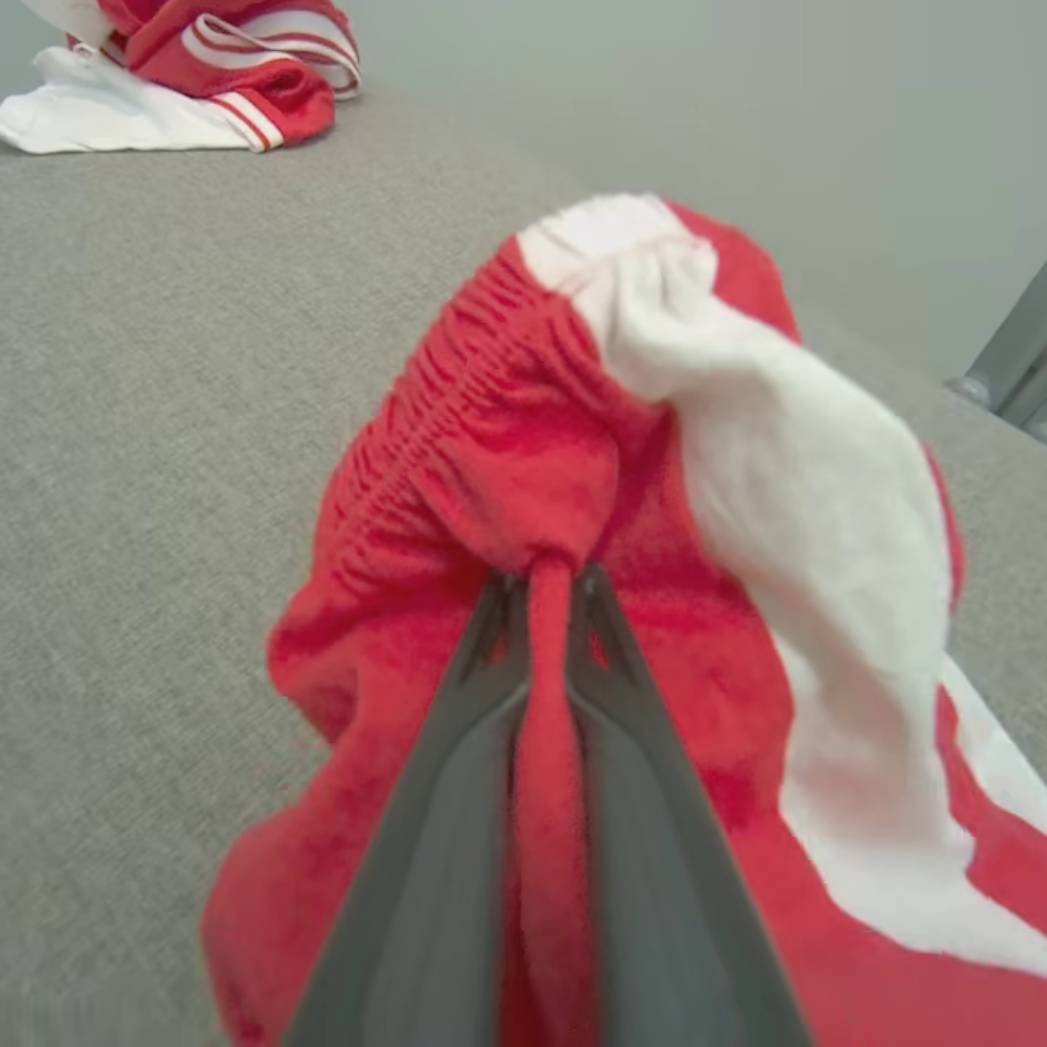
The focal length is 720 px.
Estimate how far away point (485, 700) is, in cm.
7.5
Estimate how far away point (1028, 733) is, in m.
0.184
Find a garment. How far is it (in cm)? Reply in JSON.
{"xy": [193, 70], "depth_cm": 34.5}
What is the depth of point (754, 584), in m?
0.094
